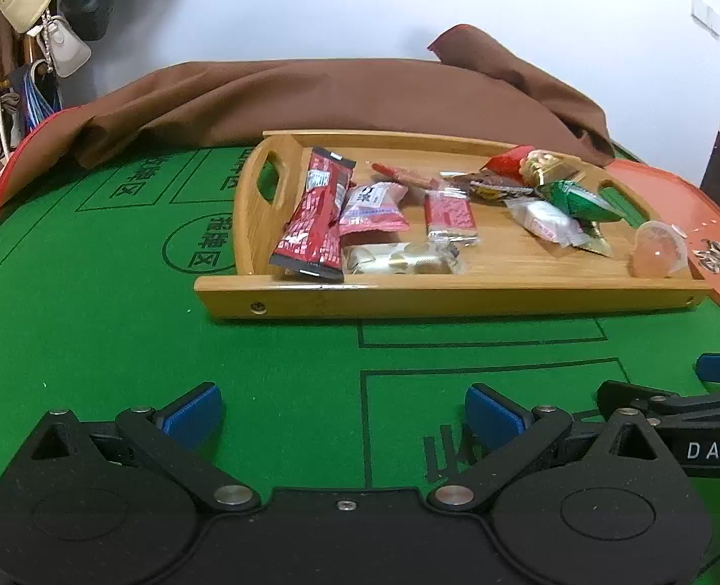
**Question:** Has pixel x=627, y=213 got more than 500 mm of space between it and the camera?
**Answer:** Nope.

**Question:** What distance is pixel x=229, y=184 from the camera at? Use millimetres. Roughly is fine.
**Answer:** 323 mm.

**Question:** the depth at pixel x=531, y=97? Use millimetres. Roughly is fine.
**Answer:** 526 mm.

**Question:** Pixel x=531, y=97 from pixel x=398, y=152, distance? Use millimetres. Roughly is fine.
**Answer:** 346 mm.

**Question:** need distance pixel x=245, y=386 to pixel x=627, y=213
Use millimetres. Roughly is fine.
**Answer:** 366 mm.

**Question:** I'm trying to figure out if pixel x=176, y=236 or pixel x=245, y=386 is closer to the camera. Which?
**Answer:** Pixel x=245, y=386.

